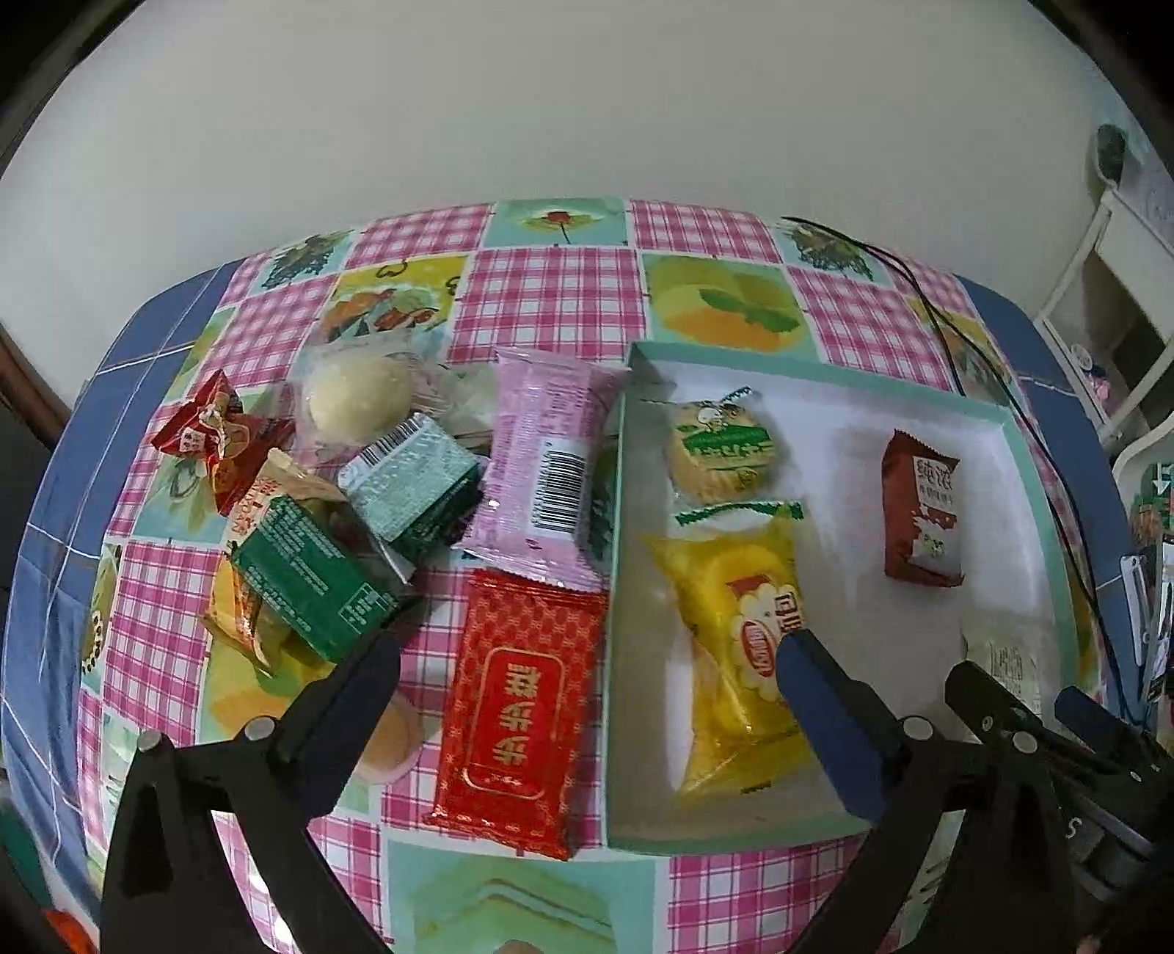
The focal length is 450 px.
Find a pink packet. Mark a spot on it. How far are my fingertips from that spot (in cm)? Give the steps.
Where the fingertips would meet: at (584, 621), depth ≈ 13.1 cm
Pink packet: at (527, 528), depth ≈ 17.4 cm
Forward = object depth - fingertip depth = 17.4 - 13.1 = 4.3 cm
Right of the fingertips ≈ -2.2 cm
Down from the fingertips ≈ -2.5 cm
Straight-line distance = √(forward² + right² + down²) = √(4.3² + (-2.2)² + (-2.5)²) = 5.4 cm
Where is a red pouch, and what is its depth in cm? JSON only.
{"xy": [515, 710], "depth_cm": 16.0}
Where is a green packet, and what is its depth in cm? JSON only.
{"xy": [291, 561], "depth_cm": 15.3}
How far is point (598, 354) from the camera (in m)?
0.251
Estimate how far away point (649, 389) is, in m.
0.231
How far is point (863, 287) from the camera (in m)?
0.295
